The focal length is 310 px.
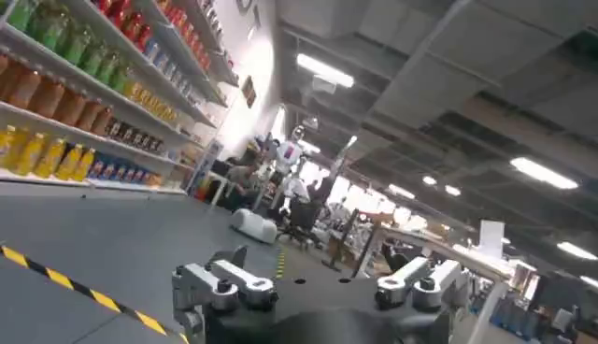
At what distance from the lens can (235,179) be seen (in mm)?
5015

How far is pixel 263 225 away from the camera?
362.7 centimetres

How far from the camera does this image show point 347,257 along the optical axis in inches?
199.42
